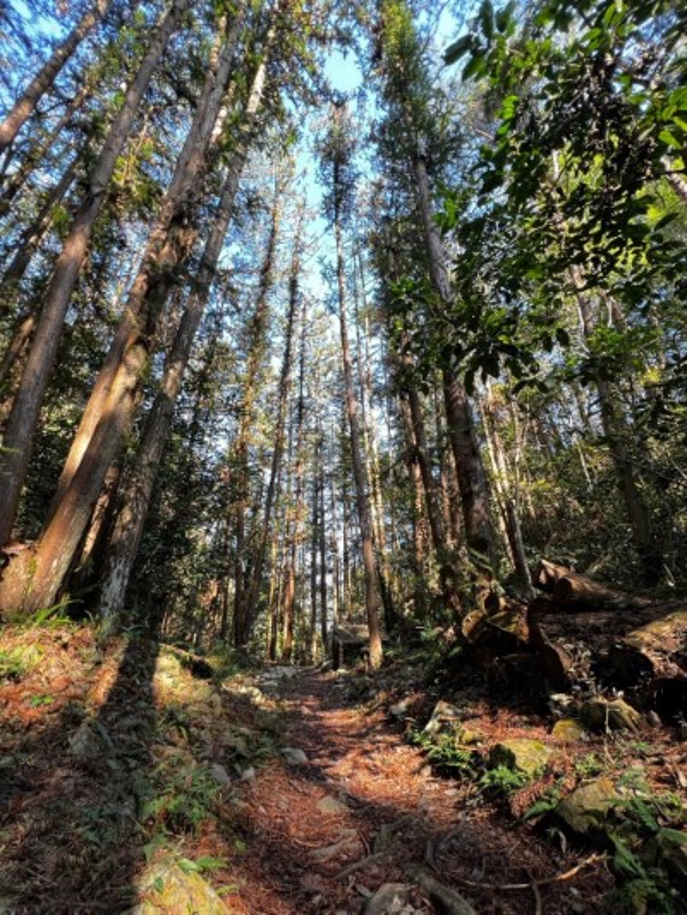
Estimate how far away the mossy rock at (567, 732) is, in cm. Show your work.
Edges: (550, 734), (587, 734)
Real span ≈ 31.3 cm
Span in pixels = 587 − 550 = 37 px
Focal length ≈ 470 px
Distance = focal length × real span / span in pixels = 470 × 31.3 / 37 = 397.6 cm
